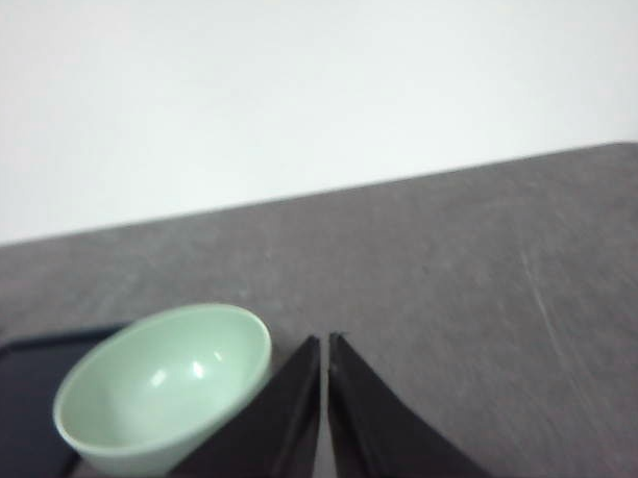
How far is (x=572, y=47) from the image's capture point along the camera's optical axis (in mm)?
642

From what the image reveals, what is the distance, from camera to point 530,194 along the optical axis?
23.25 inches

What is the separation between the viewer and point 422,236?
53.5 centimetres

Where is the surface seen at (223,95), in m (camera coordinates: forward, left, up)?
(0.681, 0.137, 0.207)

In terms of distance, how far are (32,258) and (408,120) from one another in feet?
1.914

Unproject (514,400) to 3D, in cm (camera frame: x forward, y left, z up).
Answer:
(30.1, -12.4, -10.3)

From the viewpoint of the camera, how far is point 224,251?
59.6 centimetres

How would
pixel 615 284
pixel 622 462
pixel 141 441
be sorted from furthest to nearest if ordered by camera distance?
pixel 615 284
pixel 141 441
pixel 622 462

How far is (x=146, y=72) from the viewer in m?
0.670

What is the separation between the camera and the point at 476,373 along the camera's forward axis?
1.076 feet

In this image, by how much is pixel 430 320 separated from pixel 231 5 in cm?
49.3

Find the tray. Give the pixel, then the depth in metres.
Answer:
(10, 406), 0.382 metres

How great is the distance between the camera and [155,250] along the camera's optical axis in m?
0.640

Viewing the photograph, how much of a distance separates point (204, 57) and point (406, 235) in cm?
37.8

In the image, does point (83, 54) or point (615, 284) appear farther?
point (83, 54)

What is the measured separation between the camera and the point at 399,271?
472mm

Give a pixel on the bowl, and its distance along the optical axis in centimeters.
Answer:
(162,391), 36.7 centimeters

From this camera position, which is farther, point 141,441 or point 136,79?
point 136,79

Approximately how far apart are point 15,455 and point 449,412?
11.83 inches
